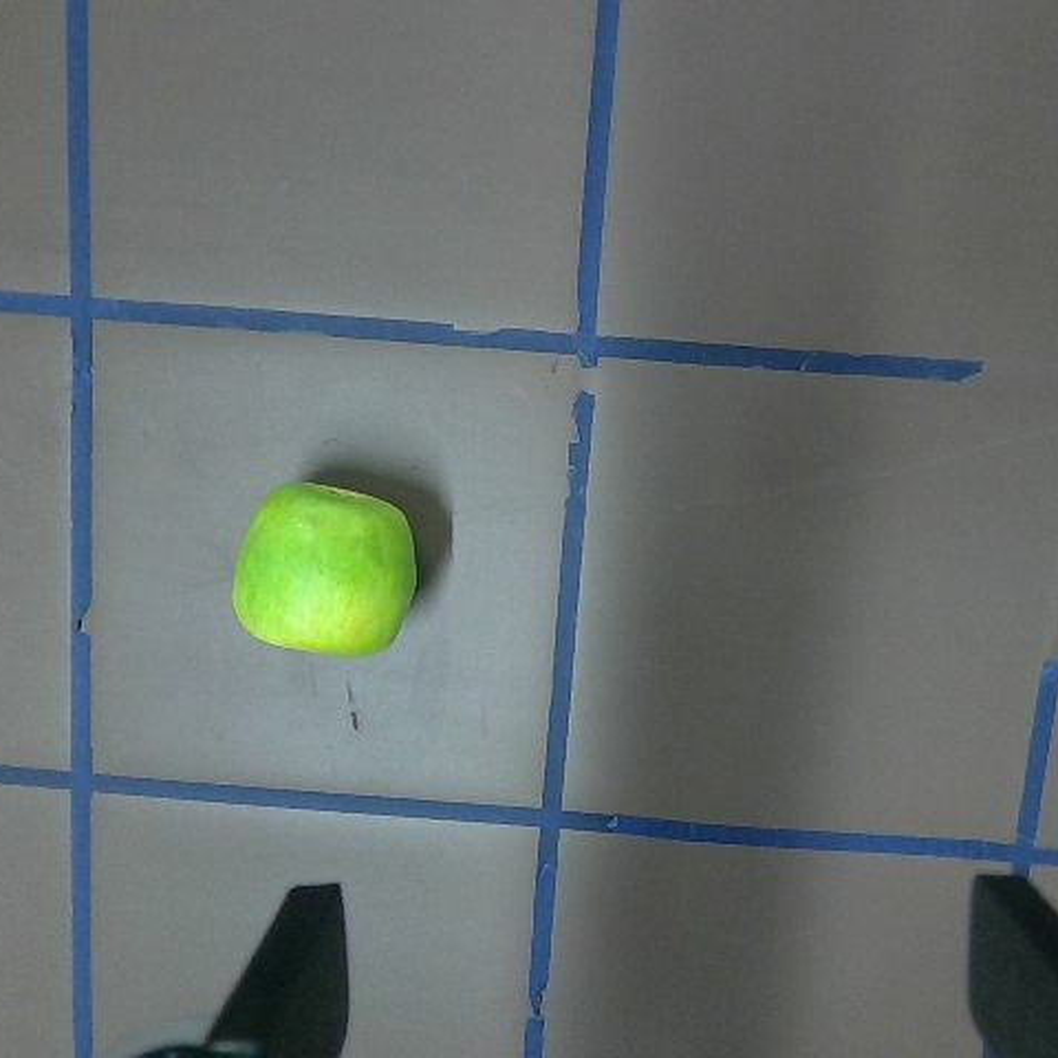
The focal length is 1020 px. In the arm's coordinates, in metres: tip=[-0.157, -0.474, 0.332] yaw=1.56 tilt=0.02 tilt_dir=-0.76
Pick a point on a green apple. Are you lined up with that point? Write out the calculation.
Green apple: at (325, 583)
Going straight down, the gripper lands at: (612, 561)
Gap right in the image: about -0.122 m
Gap up in the image: about 0.005 m, ignoring height (the point only appears below the landing spot because of the viewpoint)
Image right, in the arm's axes = (cos(yaw), sin(yaw)) = (cos(1.56), sin(1.56)) = (0.011, 1.000)
Image up, in the arm's axes = (-sin(yaw), cos(yaw)) = (-1.000, 0.011)
Move = gap right * image right + gap up * image up = -0.122 * (0.011, 1.000) + 0.005 * (-1.000, 0.011) = (-0.006, -0.122) m
Target = tip + move = (-0.157, -0.474) + (-0.006, -0.122) = (-0.163, -0.596) m
Length of the move = sqrt((-0.006)^2 + (-0.122)^2) = 0.122 m
Lined up (within 0.02 m)? 0.122 >= 0.02, so no
